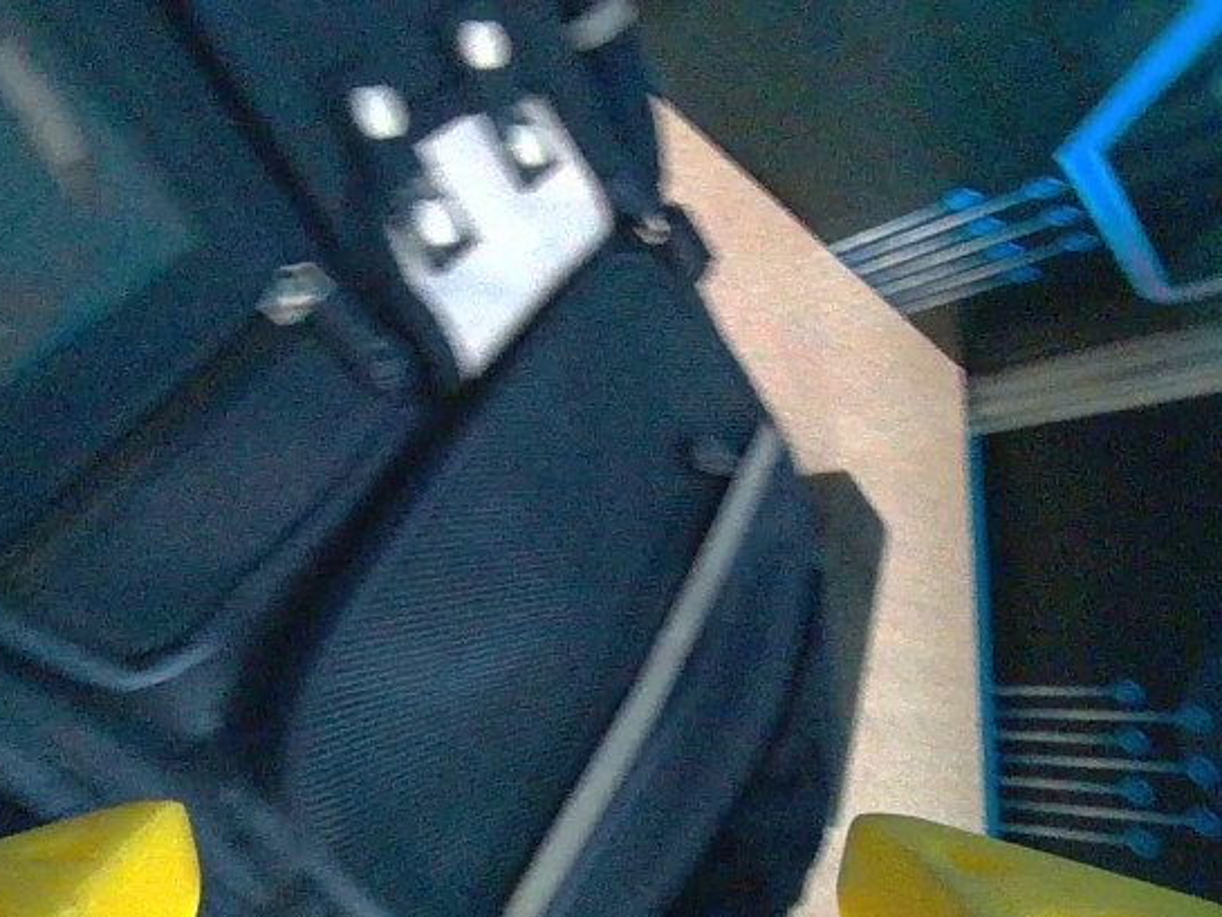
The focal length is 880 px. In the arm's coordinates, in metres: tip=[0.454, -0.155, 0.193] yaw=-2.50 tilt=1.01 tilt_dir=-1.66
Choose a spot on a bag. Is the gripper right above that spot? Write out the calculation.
Bag: at (288, 458)
Going straight down, the gripper lands at: (81, 789)
Gap right in the picture ≈ 0.036 m
Gap up in the picture ≈ 0.077 m
Picture right, in the arm's axes = (cos(yaw), sin(yaw)) = (cos(-2.50), sin(-2.50)) = (-0.801, -0.598)
Picture up, in the arm's axes = (-sin(yaw), cos(yaw)) = (0.598, -0.801)
Move = gap right · picture right + gap up · picture up = 0.036 · (-0.801, -0.598) + 0.077 · (0.598, -0.801) = (0.017, -0.083) m
Goal = tip + move = (0.454, -0.155) + (0.017, -0.083) = (0.471, -0.238) m
Distance to move = √(0.017² + (-0.083)²) = 0.085 m
Lined up (within 0.02 m)? 0.085 ≥ 0.02, so no
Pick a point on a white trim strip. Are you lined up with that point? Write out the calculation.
White trim strip: at (635, 718)
Going straight down, the gripper lands at: (81, 789)
Gap right in the picture ≈ 0.166 m
Gap up in the picture ≈ 0.016 m
Picture right, in the arm's axes = (cos(yaw), sin(yaw)) = (cos(-2.50), sin(-2.50)) = (-0.801, -0.598)
Picture up, in the arm's axes = (-sin(yaw), cos(yaw)) = (0.598, -0.801)
Move = gap right · picture right + gap up · picture up = 0.166 · (-0.801, -0.598) + 0.016 · (0.598, -0.801) = (-0.123, -0.112) m
Goal = tip + move = (0.454, -0.155) + (-0.123, -0.112) = (0.331, -0.267) m
Distance to move = √((-0.123)² + (-0.112)²) = 0.166 m
Lined up (within 0.02 m)? 0.166 ≥ 0.02, so no
